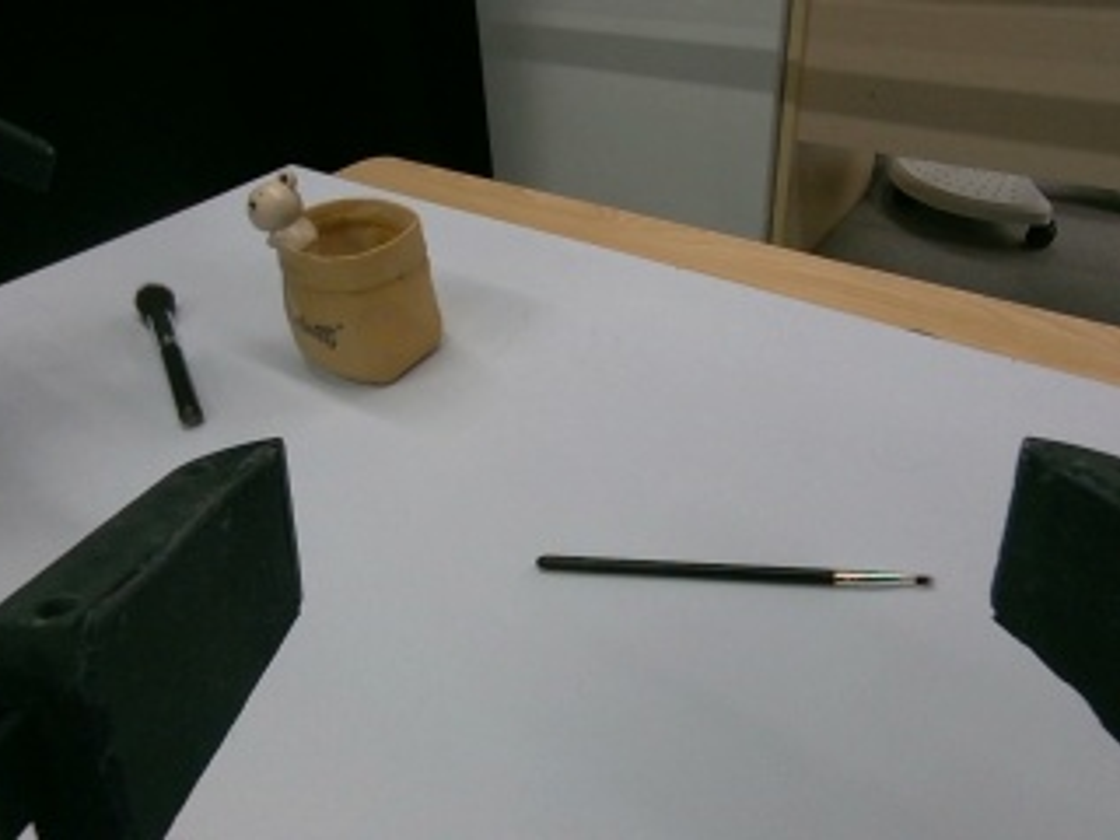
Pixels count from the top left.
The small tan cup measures 2.9in across.
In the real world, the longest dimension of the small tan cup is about 4.1in.
